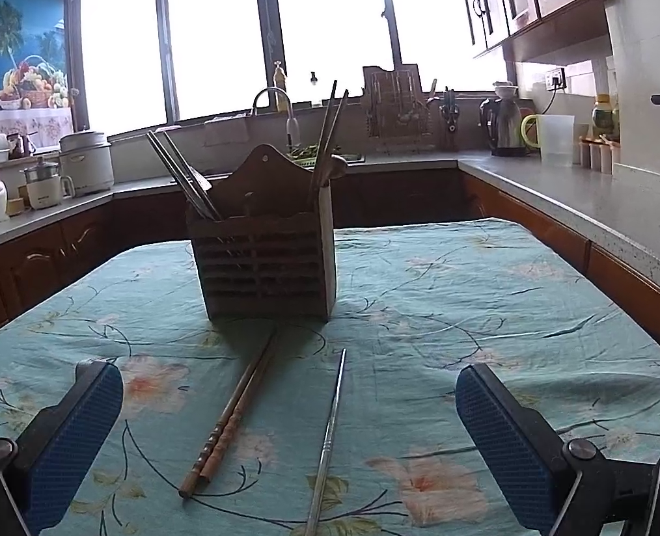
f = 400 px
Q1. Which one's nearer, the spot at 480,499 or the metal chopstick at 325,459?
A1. spot at 480,499

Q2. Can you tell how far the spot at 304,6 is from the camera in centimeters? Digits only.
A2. 186.1

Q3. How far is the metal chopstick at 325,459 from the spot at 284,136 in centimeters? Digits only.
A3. 185.5

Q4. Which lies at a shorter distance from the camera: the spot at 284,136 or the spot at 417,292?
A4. spot at 417,292

